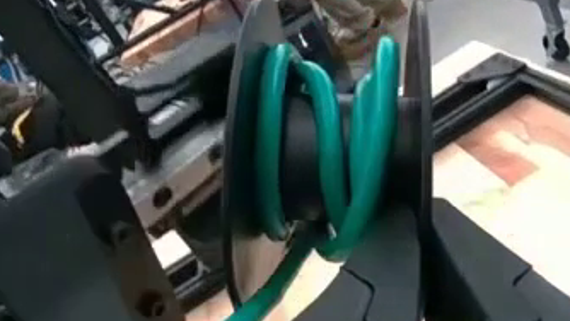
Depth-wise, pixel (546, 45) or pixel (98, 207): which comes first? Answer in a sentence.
Of pixel (546, 45) and pixel (98, 207), nearest the camera position is pixel (98, 207).

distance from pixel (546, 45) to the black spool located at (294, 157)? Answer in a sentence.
distance from pixel (546, 45) to the black spool located at (294, 157) is roughly 91.8 in

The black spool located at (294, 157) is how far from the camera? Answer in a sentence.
The black spool located at (294, 157) lies at roughly 4.3 in from the camera.

